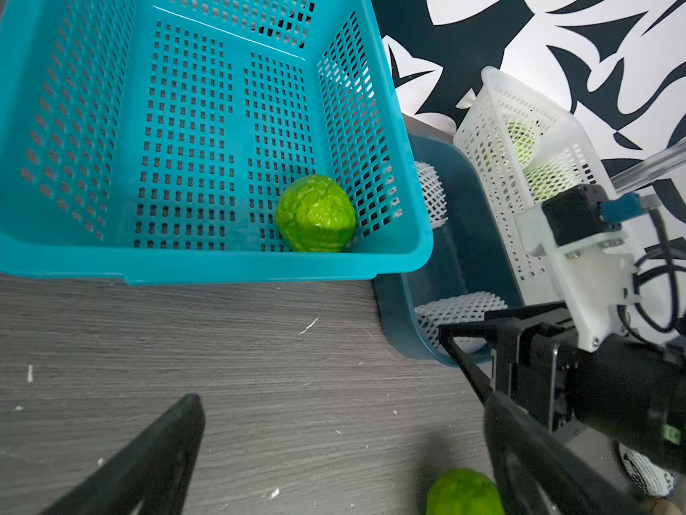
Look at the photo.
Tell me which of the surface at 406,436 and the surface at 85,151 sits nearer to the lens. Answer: the surface at 85,151
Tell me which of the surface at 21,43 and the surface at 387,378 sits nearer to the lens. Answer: the surface at 21,43
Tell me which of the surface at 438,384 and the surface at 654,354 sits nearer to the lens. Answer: the surface at 654,354
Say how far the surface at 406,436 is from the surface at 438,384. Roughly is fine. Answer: 6 cm
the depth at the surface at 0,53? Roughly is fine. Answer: 14 cm
